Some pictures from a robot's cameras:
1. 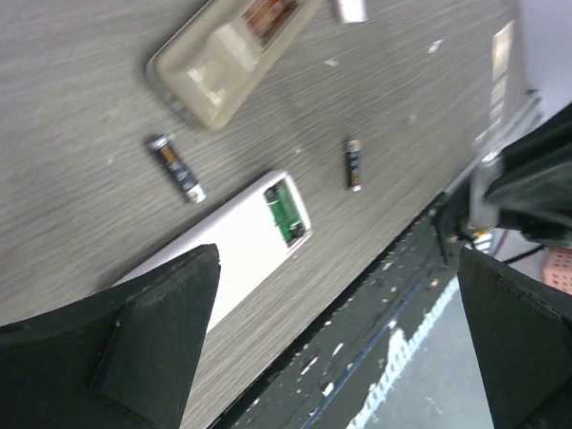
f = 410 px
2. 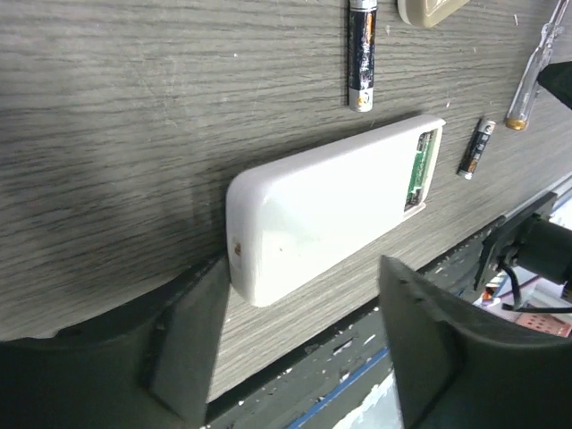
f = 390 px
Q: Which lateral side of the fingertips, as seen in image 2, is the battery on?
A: right
